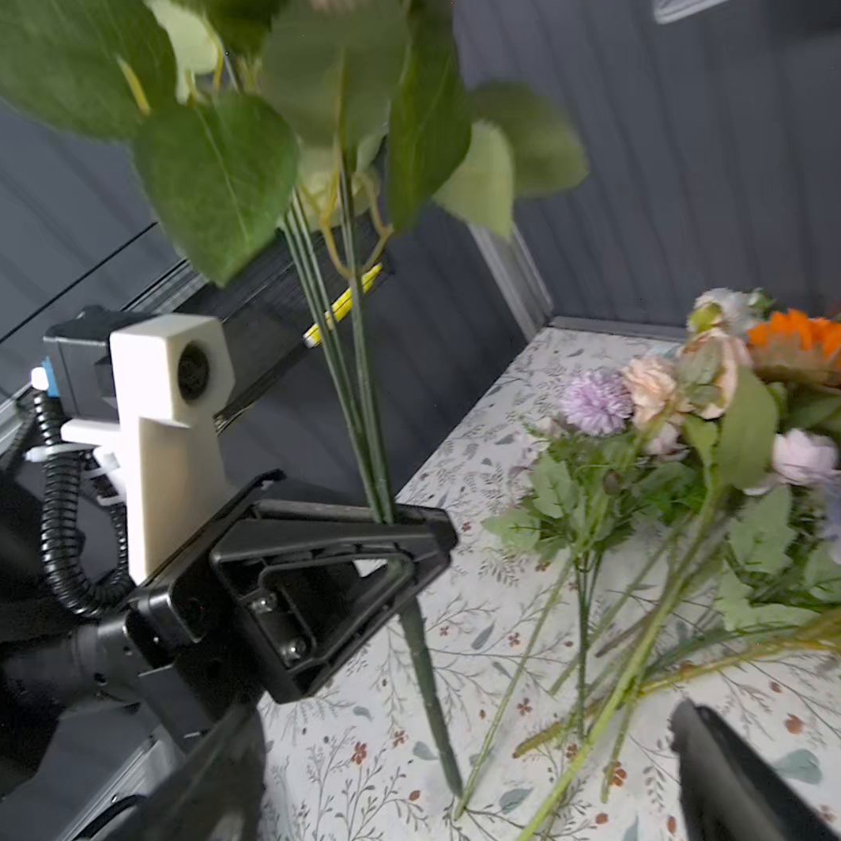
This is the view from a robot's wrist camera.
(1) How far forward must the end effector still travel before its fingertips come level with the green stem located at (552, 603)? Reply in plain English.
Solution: The fingertips would come level with the green stem located at (552, 603) after a forward move of 32.9 cm.
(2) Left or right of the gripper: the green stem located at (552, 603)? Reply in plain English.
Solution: Aligning the TCP with the green stem located at (552, 603) requires a shift to the right.
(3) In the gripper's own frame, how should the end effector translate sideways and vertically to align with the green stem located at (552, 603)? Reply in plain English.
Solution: The sideways and vertical offset from the gripper's axis to the green stem located at (552, 603) is 8.0 cm to the right and 28.6 cm down.
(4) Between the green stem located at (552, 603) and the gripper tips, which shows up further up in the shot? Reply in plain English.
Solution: In the shot, the green stem located at (552, 603) appears further up.
